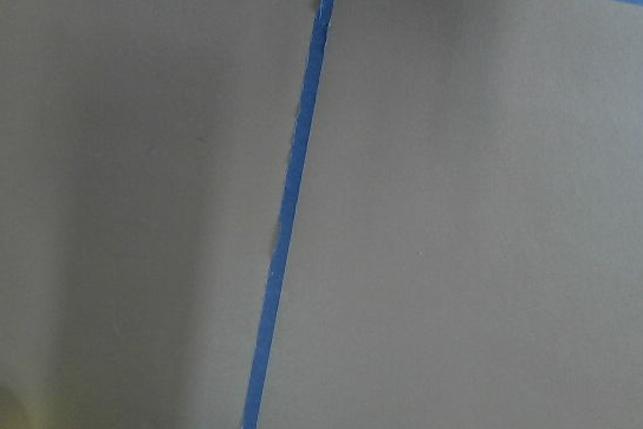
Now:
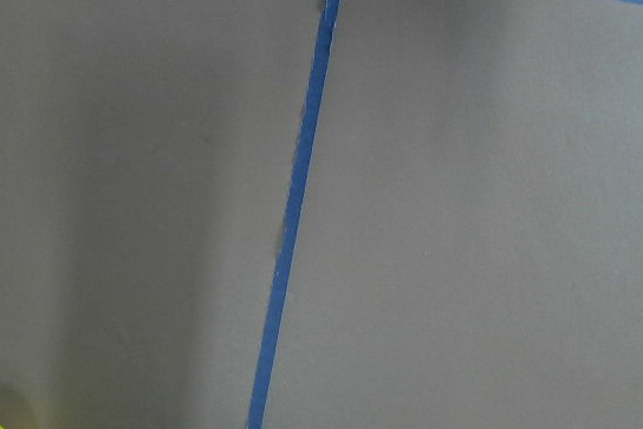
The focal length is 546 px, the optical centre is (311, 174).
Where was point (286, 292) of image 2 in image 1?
[281, 291]
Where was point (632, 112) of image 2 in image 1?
[626, 112]
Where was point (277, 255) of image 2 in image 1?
[271, 254]
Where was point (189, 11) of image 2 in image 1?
[184, 10]
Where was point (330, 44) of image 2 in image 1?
[325, 43]
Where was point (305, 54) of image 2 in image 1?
[300, 54]
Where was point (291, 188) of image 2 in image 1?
[286, 187]
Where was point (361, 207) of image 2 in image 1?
[355, 206]
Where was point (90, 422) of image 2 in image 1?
[84, 422]
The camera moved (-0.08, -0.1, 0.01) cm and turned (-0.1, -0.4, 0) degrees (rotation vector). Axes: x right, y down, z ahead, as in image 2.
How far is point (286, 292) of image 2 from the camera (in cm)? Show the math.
In image 1: (281, 291)
Lens distortion: small
Corrected for the turn = (281, 291) rotated by (0.1, 0.4, 0) degrees = (285, 290)
Disparity in y = 290 - 292 = -2 px, too small to triangulate
Depth ≈ 35.3 cm
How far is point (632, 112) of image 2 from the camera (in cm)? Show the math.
In image 1: (626, 112)
Lens distortion: small
Corrected for the turn = (626, 112) rotated by (0.1, 0.4, 0) degrees = (631, 111)
Disparity in x = 631 - 632 = -1 px, too small to triangulate
Depth ≈ 34.9 cm
